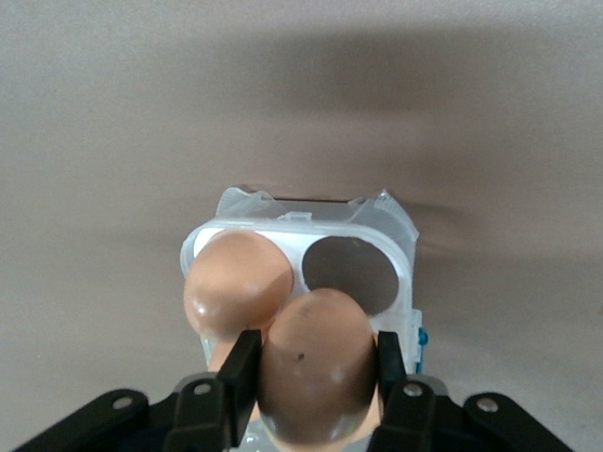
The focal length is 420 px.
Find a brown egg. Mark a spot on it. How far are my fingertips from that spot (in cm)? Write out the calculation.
Where the fingertips would meet: pixel (321, 355), depth ≈ 16.4 cm
Brown egg: pixel (239, 282), depth ≈ 15.6 cm
Forward = object depth - fingertip depth = 15.6 - 16.4 = -0.8 cm
Right of the fingertips ≈ -3.0 cm
Down from the fingertips ≈ -3.0 cm
Distance = √(forward² + right² + down²) = √((-0.8)² + (-3.0)² + (-3.0)²) = 4.3 cm
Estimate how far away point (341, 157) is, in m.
0.18
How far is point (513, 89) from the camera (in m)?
0.16
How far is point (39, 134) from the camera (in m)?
0.22
